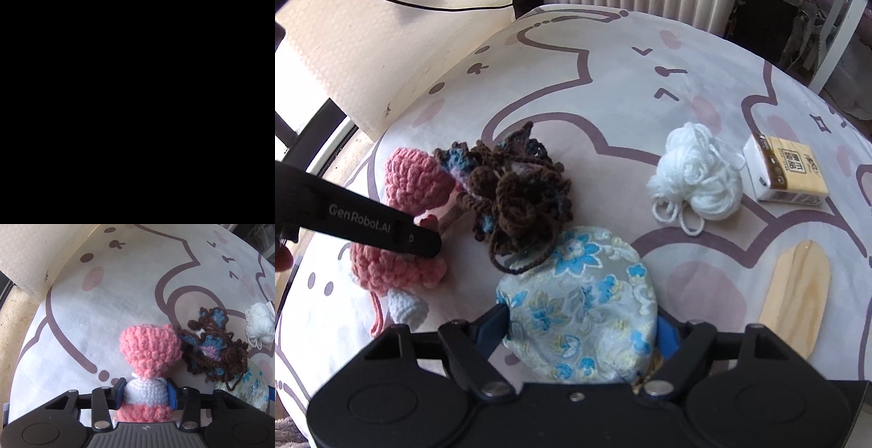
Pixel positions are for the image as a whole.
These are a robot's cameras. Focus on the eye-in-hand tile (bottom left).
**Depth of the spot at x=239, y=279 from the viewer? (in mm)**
234 mm

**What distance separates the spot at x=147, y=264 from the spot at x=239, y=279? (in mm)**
188 mm

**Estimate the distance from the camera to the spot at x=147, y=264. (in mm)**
220 mm

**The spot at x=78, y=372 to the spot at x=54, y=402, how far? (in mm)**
97 mm

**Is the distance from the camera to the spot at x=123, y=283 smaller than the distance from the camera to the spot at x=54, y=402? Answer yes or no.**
no

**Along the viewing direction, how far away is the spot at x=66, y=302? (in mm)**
198 mm

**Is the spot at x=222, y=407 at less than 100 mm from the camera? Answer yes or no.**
yes

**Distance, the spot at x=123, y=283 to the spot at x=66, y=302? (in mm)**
87 mm

